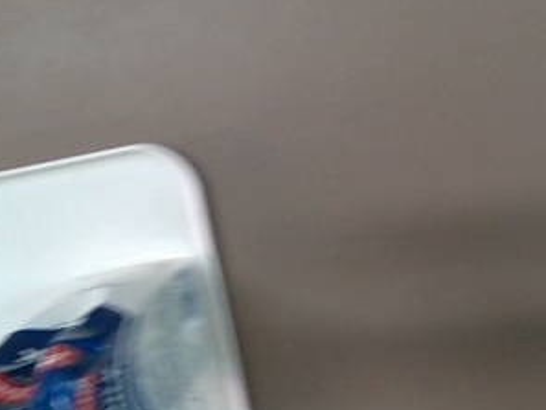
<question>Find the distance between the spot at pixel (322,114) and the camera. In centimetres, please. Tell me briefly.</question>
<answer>The depth of the spot at pixel (322,114) is 42.0 cm.</answer>
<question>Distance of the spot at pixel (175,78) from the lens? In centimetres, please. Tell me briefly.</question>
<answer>The spot at pixel (175,78) appears at a camera distance of 42.4 cm.</answer>
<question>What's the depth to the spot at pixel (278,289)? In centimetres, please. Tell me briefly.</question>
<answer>The spot at pixel (278,289) lies at roughly 43.8 cm from the camera.</answer>
